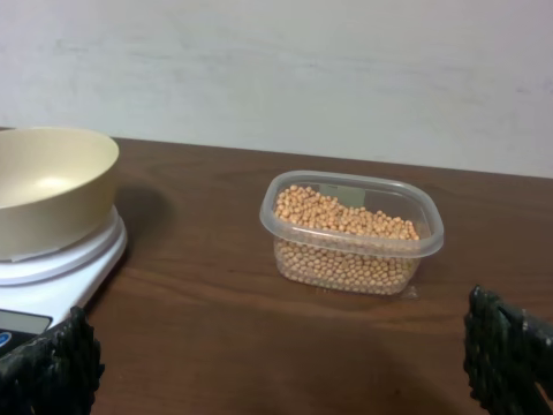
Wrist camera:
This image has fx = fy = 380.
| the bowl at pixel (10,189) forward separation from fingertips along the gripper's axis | 0.279 meters |
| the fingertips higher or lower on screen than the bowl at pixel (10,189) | lower |
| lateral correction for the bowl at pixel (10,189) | left |
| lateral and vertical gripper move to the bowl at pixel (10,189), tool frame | left 0.267 meters, down 0.072 meters |
